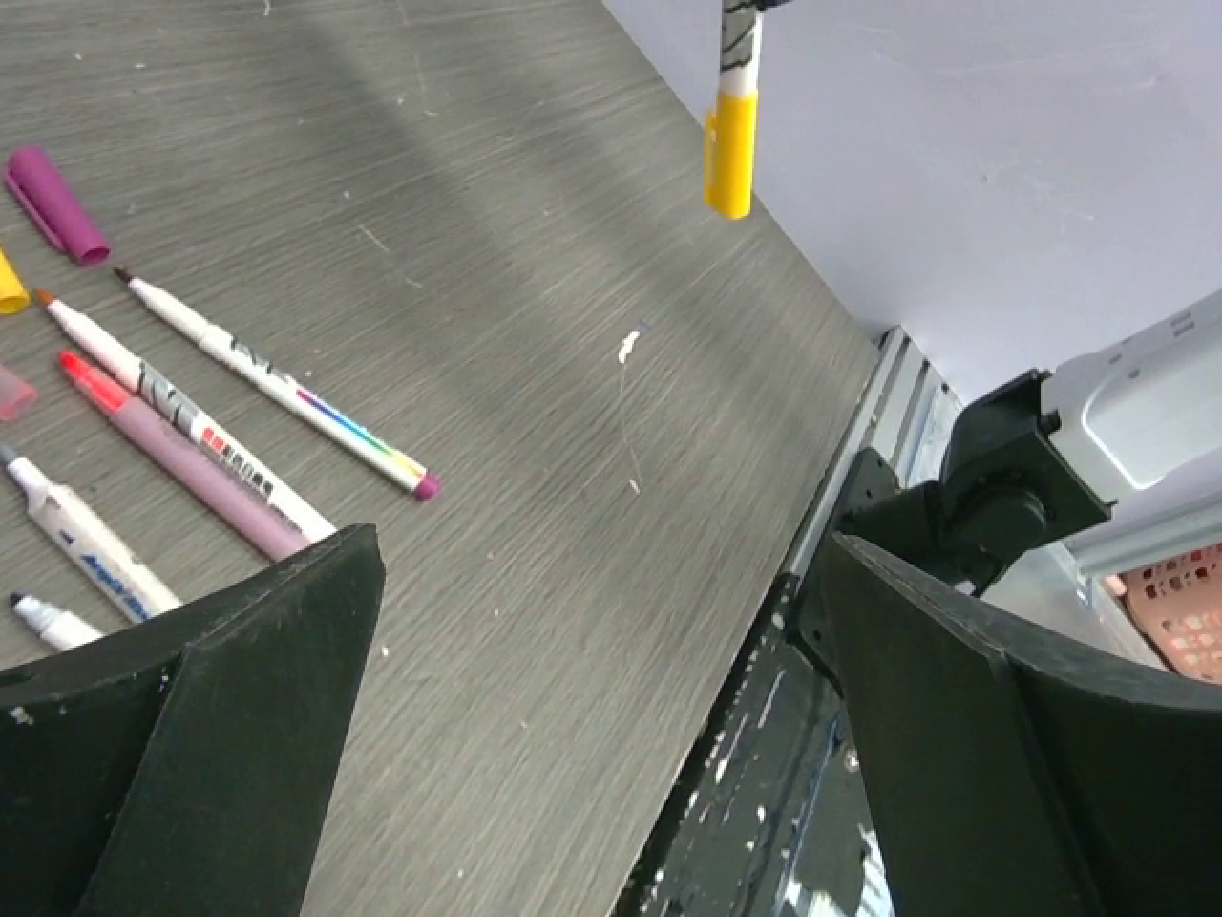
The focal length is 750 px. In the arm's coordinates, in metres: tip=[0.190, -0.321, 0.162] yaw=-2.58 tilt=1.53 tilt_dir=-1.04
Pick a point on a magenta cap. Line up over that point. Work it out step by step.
Magenta cap: at (35, 182)
Spot straight below the gripper: (336, 723)
Error right in the picture: about -0.145 m
Error up in the picture: about 0.147 m
Picture right, in the arm's axes = (cos(yaw), sin(yaw)) = (cos(-2.58), sin(-2.58)) = (-0.846, -0.533)
Picture up, in the arm's axes = (-sin(yaw), cos(yaw)) = (0.533, -0.846)
Move = error right * picture right + error up * picture up = -0.145 * (-0.846, -0.533) + 0.147 * (0.533, -0.846) = (0.201, -0.047) m
New position = tip + move = (0.190, -0.321) + (0.201, -0.047) = (0.391, -0.368) m
Distance to move = sqrt(0.201^2 + (-0.047)^2) = 0.206 m
Already lined up (within 0.02 m)? 0.206 >= 0.02, so no
